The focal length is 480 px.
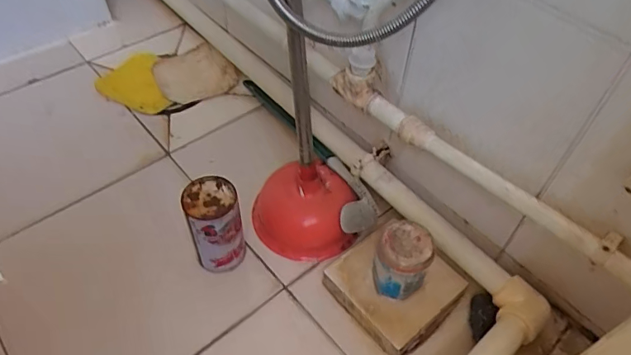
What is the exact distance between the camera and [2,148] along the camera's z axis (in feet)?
2.682

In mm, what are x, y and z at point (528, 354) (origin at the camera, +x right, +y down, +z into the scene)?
(232, 193, 519)

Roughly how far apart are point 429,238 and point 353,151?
0.265 meters

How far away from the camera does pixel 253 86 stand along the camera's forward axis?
84.3 cm

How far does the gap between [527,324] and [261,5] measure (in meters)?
0.503

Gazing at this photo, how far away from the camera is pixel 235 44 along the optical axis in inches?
33.59

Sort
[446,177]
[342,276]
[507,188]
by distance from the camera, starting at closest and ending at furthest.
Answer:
[507,188], [342,276], [446,177]

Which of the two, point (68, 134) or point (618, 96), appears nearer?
point (618, 96)

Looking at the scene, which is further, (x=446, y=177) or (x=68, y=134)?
(x=68, y=134)

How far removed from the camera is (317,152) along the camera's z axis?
703 mm

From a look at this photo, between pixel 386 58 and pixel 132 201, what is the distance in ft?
1.399

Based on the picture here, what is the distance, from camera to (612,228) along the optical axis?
0.457 metres

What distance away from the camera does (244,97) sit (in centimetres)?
86.8

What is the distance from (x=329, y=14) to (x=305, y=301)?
14.83 inches

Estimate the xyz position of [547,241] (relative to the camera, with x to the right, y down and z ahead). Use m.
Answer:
(0.276, 0.076, 0.566)

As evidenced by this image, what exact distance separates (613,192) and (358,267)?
0.289 m

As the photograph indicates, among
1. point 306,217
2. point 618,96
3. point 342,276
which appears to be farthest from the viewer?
point 306,217

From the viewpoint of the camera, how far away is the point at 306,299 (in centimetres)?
61.5

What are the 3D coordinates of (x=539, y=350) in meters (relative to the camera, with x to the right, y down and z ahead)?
(0.249, 0.192, 0.529)

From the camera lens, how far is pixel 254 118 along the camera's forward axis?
2.792 feet

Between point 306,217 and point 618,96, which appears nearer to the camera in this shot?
point 618,96

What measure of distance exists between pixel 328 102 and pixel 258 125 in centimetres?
14.8

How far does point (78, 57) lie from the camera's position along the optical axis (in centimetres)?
90.3
